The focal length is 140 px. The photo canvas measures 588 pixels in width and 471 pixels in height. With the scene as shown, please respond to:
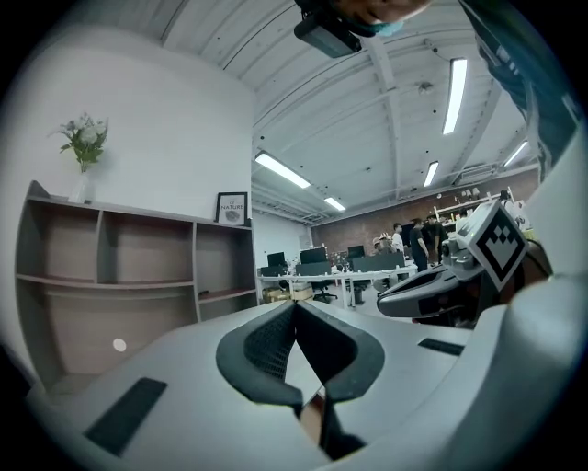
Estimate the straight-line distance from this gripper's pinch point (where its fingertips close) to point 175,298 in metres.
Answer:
0.67

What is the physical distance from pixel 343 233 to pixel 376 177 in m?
2.55

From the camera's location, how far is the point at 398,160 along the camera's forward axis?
8.153ft

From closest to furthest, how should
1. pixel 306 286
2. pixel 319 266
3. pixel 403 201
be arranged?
pixel 319 266 → pixel 306 286 → pixel 403 201

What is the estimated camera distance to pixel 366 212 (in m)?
5.12

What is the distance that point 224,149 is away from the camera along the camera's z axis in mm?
801

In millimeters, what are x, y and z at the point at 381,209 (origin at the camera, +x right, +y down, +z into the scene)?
(3380, -973, 4909)

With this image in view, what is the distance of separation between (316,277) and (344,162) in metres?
2.59

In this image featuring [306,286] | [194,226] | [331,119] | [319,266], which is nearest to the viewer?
[194,226]

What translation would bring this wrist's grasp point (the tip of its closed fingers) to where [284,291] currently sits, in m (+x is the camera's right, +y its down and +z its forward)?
(-0.304, 1.438, 3.345)

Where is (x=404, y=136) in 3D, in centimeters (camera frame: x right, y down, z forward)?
(215.4, -192.9, 197.8)

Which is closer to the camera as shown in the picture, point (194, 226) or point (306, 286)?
point (194, 226)

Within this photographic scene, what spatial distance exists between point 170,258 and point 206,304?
0.897 feet

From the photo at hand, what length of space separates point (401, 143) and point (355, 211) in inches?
126.25

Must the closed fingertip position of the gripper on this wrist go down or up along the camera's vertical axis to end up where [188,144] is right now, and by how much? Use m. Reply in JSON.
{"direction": "up", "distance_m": 0.566}

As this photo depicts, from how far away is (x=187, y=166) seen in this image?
59.4 cm

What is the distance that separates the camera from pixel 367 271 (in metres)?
2.28

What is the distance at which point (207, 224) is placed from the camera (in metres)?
0.53

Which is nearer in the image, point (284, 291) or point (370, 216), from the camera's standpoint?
point (284, 291)

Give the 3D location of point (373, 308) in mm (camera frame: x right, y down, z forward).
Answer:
(1642, 1580, 2504)

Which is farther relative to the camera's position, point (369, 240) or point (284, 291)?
point (369, 240)

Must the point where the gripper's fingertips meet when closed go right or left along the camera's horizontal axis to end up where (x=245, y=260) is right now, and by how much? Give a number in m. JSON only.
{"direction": "left", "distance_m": 0.272}

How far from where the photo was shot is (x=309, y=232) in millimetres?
5891

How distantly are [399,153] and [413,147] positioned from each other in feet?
1.75

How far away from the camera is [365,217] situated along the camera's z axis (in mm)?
5136

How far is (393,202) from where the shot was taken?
4700 mm

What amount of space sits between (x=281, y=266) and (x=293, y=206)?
1.90 metres
